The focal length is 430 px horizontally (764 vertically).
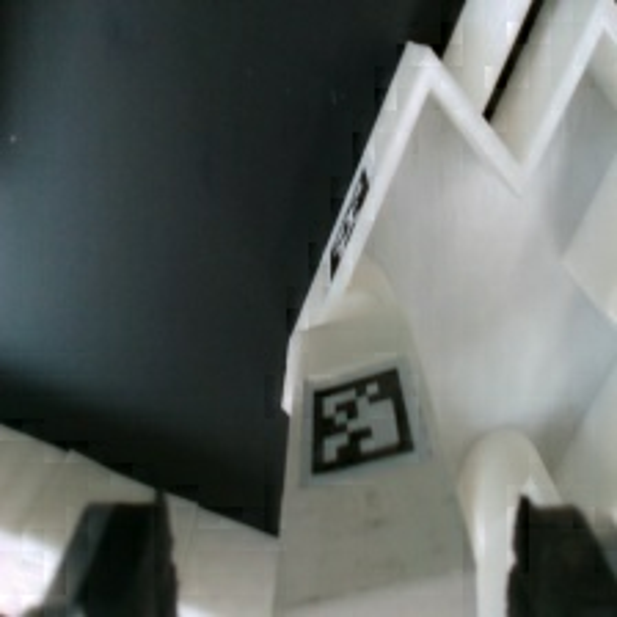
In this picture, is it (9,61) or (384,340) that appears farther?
(9,61)

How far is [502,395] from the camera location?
157 millimetres

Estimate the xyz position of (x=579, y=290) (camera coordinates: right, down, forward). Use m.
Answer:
(0.091, -0.002, 0.149)

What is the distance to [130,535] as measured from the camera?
0.243ft

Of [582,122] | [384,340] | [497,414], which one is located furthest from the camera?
[497,414]

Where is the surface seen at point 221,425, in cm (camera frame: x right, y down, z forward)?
(-3.4, 2.6, 16.4)

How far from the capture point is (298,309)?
15.4 cm

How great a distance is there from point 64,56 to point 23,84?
1.5 centimetres

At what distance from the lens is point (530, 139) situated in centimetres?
11.6

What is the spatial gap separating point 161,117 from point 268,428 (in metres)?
0.072

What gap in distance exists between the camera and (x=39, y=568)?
0.151 metres

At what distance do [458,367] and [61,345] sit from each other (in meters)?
0.143

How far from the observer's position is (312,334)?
117 millimetres

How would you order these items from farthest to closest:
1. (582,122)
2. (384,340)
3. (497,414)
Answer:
(497,414)
(582,122)
(384,340)

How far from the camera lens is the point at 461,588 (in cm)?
6.3

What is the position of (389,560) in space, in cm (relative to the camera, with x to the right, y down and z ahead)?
(1.2, 2.2, 6.7)

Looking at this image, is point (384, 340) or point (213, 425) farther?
point (213, 425)

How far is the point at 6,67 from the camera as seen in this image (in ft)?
0.460

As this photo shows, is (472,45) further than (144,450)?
No

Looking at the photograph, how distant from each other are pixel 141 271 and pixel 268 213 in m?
0.046

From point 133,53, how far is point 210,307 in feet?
0.172

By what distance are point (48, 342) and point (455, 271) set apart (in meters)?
0.146

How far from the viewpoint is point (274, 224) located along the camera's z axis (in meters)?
0.148
